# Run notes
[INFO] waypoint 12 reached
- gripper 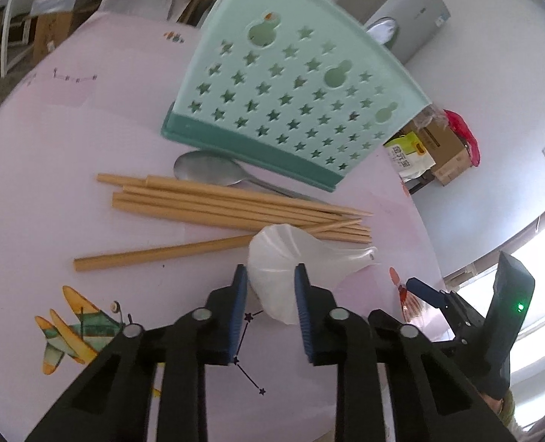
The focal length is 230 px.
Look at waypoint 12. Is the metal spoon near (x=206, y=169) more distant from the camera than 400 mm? no
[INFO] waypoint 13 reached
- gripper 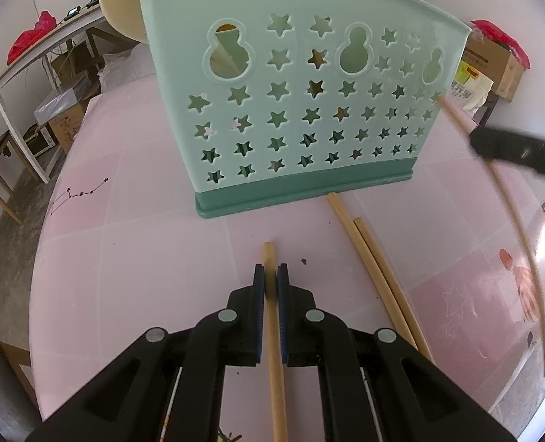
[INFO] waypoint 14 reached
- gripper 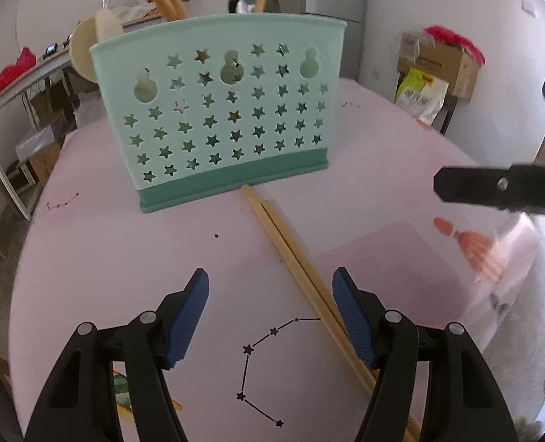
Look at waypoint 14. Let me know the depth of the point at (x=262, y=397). about 94 mm
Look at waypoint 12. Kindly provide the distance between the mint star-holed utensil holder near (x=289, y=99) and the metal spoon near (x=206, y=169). about 80 mm
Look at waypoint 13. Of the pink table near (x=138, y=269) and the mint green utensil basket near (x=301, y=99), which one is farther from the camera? the pink table
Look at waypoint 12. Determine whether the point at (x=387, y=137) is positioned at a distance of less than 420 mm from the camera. yes
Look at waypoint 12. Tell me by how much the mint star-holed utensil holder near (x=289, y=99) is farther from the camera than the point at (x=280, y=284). about 23 mm
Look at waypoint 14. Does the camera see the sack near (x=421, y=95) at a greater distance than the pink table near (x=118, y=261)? yes
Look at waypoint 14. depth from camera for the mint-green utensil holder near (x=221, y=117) about 154 mm
